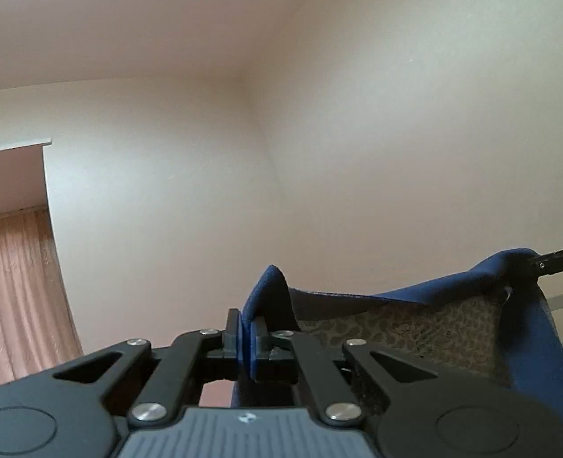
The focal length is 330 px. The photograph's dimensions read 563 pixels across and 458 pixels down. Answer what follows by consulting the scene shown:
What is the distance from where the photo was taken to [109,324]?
4.071 ft

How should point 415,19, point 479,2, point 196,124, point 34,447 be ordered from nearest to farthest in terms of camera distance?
1. point 34,447
2. point 479,2
3. point 415,19
4. point 196,124

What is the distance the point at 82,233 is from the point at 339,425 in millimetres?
1557

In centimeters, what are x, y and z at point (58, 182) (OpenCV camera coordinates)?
(-105.9, -23.6, 131.1)

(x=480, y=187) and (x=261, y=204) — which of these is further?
(x=261, y=204)

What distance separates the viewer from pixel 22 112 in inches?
50.31

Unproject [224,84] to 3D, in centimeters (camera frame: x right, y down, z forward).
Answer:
(-36.8, -98.4, 206.4)

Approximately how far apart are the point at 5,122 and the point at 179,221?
3.725 feet

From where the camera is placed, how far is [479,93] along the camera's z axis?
0.924m

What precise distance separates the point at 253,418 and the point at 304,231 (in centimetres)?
184.6

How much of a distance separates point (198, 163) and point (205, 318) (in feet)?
2.752

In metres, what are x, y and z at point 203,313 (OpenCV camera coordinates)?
(-0.365, 0.393, 1.480)

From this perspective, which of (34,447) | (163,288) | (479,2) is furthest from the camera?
(163,288)

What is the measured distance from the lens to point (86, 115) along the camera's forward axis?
148.7 cm

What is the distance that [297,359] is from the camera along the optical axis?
88 millimetres

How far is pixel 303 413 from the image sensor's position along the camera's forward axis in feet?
0.200

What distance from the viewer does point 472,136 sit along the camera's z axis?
0.993 m

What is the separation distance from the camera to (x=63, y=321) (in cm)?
161.3

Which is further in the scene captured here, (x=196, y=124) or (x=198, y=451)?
(x=196, y=124)

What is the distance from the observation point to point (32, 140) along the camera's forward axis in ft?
4.188

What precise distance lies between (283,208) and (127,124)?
1020mm

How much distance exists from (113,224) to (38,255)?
0.794 meters

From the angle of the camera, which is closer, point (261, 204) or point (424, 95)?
point (424, 95)
